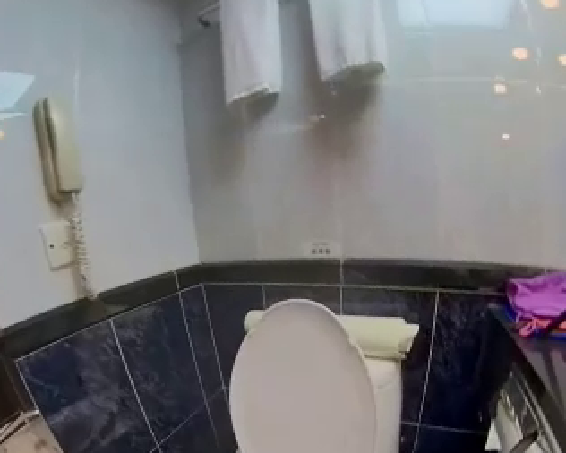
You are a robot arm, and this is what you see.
Length of the straight line joining the point at (452, 115) and the point at (274, 423) (centimetres)?

It comes to 77.4 cm.

The point at (452, 115) vs the point at (122, 249): is the first one farther from the camera?

Nope

Would you say the point at (321, 298) or the point at (360, 439) is farther from the camera?

I'd go with the point at (321, 298).

Camera-to-point at (196, 147) range (centimetres)?

About 83.5 cm from the camera.

Guess how far the point at (122, 358) is from the lens. (in centimetres)

Roughly 55.5 cm from the viewpoint.

